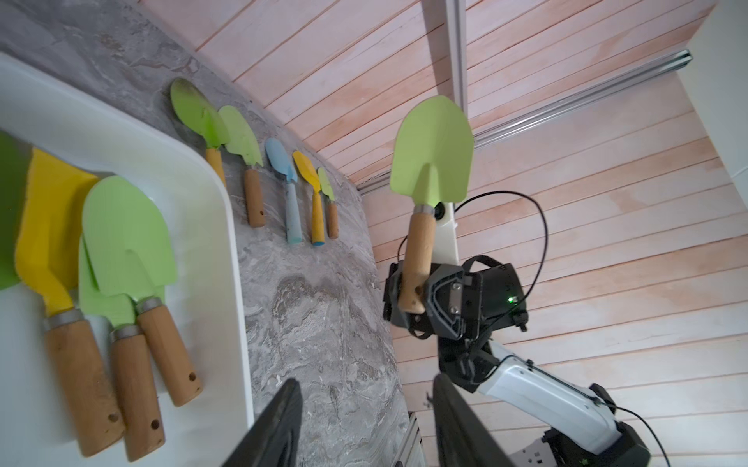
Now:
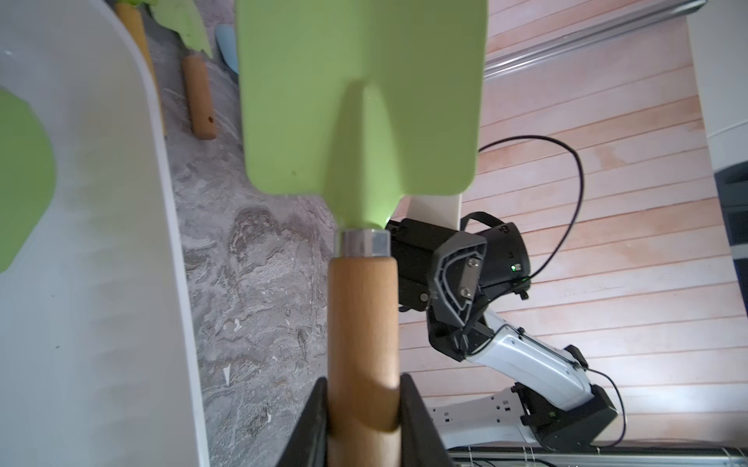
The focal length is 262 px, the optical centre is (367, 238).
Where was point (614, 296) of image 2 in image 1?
[665, 345]
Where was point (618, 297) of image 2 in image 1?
[669, 345]
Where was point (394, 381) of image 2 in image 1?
moved
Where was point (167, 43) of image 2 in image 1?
[233, 163]
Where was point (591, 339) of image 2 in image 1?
[649, 395]
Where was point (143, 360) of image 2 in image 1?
[214, 407]
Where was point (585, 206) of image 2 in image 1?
[611, 249]
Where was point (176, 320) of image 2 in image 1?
[239, 375]
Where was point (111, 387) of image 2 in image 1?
[190, 430]
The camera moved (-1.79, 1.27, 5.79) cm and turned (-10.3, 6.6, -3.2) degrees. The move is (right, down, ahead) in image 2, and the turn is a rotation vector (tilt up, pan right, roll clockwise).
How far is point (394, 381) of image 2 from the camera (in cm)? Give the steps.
In image 1: it moved, so can't triangulate
Depth ~ 7.4 cm
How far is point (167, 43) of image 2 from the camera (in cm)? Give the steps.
In image 1: (233, 163)
Lens distortion: small, but non-square pixels can throw off triangulation
Depth ~ 27.6 cm
